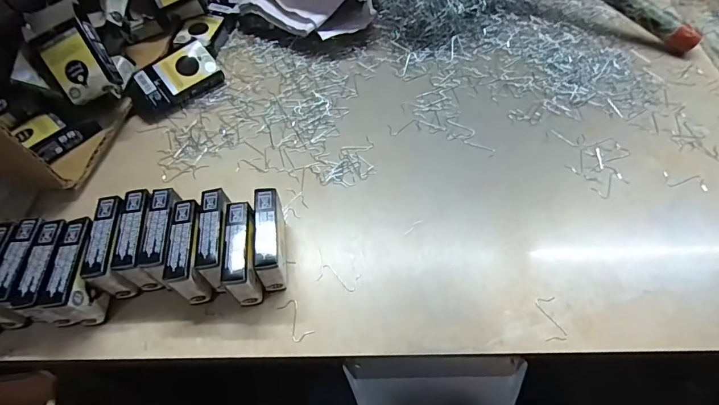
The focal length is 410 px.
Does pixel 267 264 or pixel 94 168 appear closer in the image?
pixel 267 264

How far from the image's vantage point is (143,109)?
0.48m

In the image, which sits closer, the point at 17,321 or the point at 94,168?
the point at 17,321

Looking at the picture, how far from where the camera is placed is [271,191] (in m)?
0.35

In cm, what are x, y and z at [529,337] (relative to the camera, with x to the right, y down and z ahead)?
(13.7, 10.9, 33.4)

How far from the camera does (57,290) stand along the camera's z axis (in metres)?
0.31

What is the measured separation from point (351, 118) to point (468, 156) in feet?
0.45

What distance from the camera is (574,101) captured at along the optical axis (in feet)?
1.52

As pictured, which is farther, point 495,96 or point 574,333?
point 495,96

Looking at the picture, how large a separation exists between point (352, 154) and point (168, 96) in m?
0.23

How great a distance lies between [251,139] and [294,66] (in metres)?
0.12

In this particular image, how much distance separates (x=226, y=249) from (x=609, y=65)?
0.48 m

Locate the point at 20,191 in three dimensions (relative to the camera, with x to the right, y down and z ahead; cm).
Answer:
(-34.8, -1.1, 42.5)

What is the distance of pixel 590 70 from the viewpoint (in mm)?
486

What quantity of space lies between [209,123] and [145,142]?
72 millimetres

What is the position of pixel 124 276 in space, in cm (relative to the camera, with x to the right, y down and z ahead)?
(-19.1, 6.0, 33.7)

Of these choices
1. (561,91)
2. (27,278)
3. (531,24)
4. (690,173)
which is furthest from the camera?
(531,24)

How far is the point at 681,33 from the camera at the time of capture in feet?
1.56

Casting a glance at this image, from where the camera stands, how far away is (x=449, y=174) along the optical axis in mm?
422

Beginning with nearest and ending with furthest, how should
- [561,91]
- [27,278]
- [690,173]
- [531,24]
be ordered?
1. [27,278]
2. [690,173]
3. [561,91]
4. [531,24]

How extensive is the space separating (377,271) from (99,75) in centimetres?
34.4

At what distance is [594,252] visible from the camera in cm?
37.3

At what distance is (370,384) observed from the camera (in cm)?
36.9
